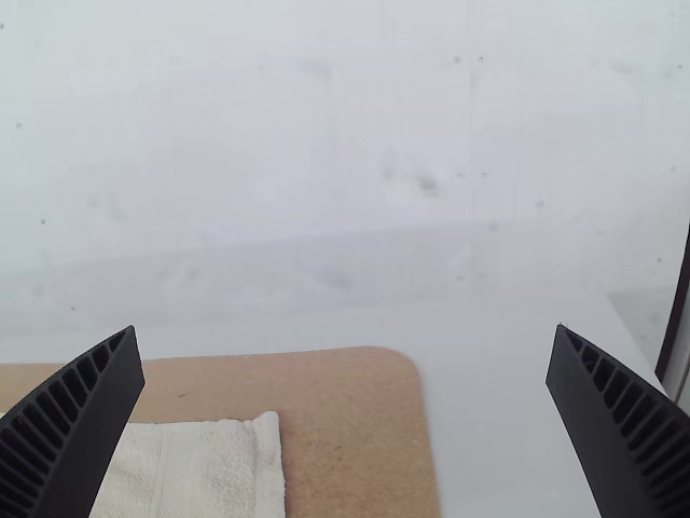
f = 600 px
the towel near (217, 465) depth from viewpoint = 364 mm
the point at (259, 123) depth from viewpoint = 718 mm
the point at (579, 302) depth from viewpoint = 488 mm
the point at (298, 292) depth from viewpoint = 849 mm
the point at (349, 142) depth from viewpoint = 734 mm
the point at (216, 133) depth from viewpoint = 721 mm
